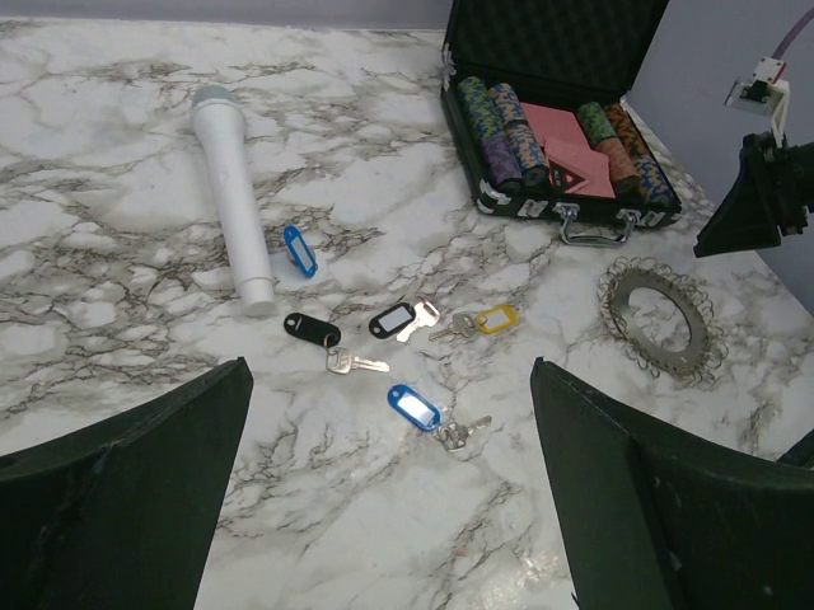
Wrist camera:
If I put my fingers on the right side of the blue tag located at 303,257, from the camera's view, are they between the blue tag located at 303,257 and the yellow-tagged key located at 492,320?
yes

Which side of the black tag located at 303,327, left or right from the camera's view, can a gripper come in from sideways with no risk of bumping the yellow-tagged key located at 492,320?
left

